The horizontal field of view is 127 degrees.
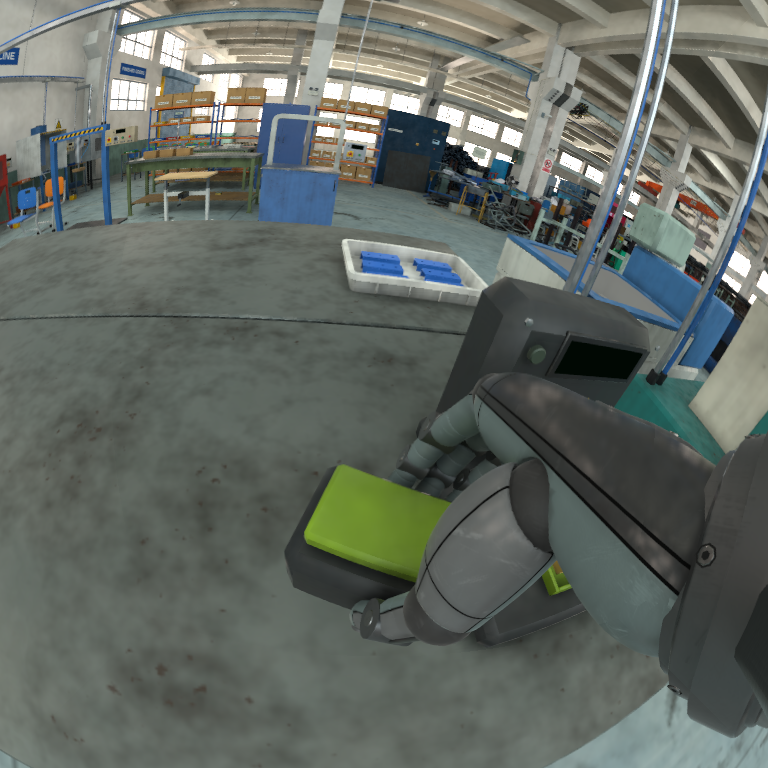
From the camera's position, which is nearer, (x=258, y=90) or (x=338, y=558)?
(x=338, y=558)

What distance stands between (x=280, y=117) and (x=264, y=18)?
7388mm

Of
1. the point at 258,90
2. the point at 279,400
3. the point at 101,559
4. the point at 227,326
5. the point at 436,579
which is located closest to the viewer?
the point at 436,579

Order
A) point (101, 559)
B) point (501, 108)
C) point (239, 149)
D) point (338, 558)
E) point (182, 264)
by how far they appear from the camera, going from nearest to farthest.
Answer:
point (338, 558) → point (101, 559) → point (182, 264) → point (239, 149) → point (501, 108)

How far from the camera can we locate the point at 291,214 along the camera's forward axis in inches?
136.44

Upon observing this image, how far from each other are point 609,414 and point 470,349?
280 mm

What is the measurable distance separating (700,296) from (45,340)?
1.501m

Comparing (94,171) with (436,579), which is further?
(94,171)

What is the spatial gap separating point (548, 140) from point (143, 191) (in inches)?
428.39

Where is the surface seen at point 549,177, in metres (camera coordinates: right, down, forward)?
(5.677, -7.084, 9.495)

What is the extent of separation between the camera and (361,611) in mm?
139

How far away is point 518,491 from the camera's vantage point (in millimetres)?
80

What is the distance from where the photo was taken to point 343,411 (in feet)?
1.602

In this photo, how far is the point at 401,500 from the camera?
176 mm

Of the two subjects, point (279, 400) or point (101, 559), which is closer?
point (101, 559)

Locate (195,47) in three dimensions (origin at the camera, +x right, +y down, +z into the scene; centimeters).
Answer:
(-809.6, -1445.3, 818.4)

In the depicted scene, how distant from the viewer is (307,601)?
0.917 feet

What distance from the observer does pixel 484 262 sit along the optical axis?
4303mm

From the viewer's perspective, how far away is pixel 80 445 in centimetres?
33.0

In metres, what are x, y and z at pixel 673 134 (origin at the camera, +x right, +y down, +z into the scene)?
(12.101, -10.429, 8.094)

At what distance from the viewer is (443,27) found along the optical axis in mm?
8148

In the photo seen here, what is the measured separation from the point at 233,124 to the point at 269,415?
30.461 metres

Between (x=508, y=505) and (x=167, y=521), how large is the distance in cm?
36.4
